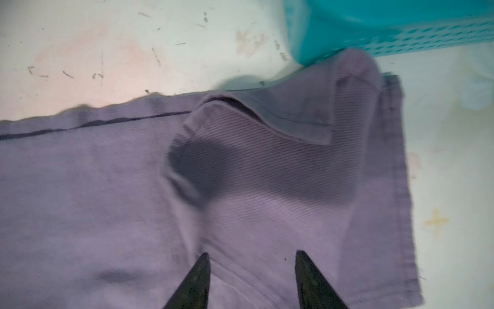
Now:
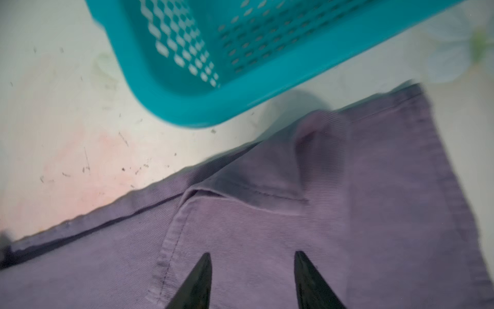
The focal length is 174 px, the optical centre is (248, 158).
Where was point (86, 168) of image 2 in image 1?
[97, 75]
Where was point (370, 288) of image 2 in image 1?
[376, 279]
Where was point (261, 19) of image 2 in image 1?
out of view
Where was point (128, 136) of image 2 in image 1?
[163, 56]
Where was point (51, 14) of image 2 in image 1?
out of view
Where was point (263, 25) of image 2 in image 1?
out of view
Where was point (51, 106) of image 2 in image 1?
out of view
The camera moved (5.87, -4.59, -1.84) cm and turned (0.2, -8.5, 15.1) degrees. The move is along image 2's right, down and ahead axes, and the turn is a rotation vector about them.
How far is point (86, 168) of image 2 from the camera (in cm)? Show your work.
Same point in image 1: (97, 75)
Lens distortion: small, but non-square pixels can throw off triangulation
Depth by eye ~ 19.9 cm
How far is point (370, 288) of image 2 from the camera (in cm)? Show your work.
Same point in image 1: (376, 279)
Lens distortion: small, but non-square pixels can throw off triangulation
Depth by eye ~ 17.2 cm
